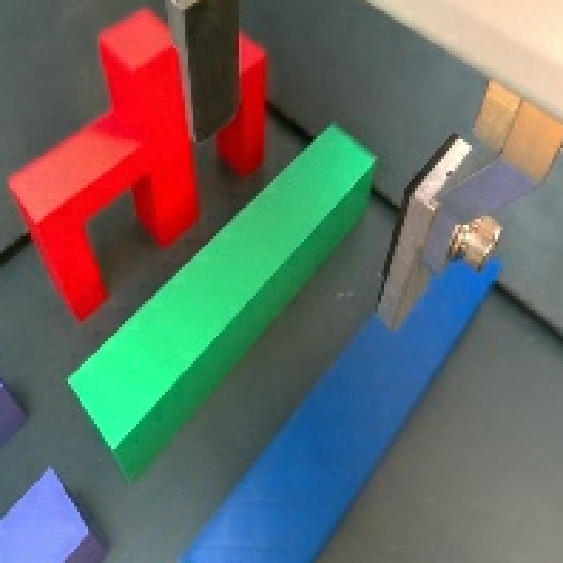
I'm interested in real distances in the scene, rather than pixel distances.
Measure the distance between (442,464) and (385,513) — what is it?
0.038 meters

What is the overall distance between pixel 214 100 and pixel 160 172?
9.7 cm

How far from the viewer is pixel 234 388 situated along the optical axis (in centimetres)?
24.8

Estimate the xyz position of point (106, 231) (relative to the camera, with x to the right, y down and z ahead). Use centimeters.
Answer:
(-11.7, -2.5, 29.4)

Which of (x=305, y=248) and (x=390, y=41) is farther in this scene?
(x=390, y=41)

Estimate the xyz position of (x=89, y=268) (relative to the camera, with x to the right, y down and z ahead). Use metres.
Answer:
(-0.108, -0.005, 0.247)

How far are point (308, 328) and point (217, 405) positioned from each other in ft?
0.212

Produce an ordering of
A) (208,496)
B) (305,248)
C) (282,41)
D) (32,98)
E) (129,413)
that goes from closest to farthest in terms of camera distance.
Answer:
(129,413) < (208,496) < (305,248) < (32,98) < (282,41)

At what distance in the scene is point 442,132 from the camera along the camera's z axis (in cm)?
29.9

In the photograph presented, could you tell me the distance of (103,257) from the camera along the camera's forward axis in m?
0.284

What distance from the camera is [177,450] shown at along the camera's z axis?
0.755 feet

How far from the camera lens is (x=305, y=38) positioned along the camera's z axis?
33.4 centimetres

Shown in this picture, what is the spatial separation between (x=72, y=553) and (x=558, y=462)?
0.243m

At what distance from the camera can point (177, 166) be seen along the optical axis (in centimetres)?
26.6

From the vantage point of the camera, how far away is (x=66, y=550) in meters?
0.177

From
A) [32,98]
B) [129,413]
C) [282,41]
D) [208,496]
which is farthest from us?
[282,41]

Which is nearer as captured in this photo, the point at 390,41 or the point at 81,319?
the point at 81,319

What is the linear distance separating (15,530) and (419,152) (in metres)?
0.281

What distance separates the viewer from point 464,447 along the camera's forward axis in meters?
0.241

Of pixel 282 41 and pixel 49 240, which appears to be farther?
pixel 282 41

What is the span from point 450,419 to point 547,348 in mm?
77

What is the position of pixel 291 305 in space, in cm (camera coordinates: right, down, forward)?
(0.6, 1.1, 27.6)

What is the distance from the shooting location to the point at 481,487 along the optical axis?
0.231 m
